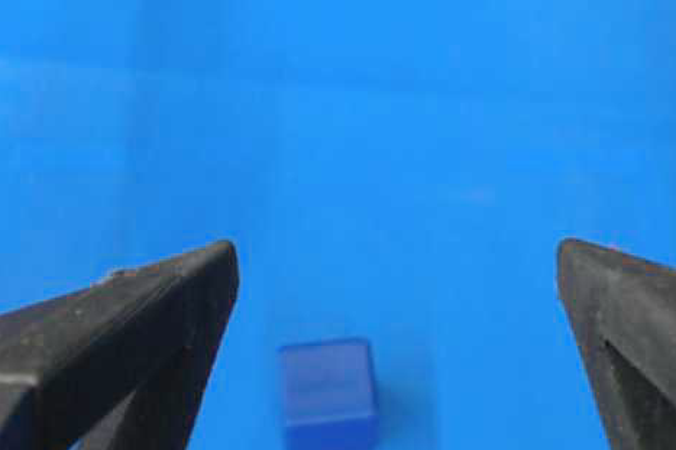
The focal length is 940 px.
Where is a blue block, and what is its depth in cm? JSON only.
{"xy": [329, 376], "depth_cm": 40.7}
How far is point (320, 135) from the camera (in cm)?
51.5
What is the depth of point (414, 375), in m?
0.444
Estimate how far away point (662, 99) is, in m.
0.546
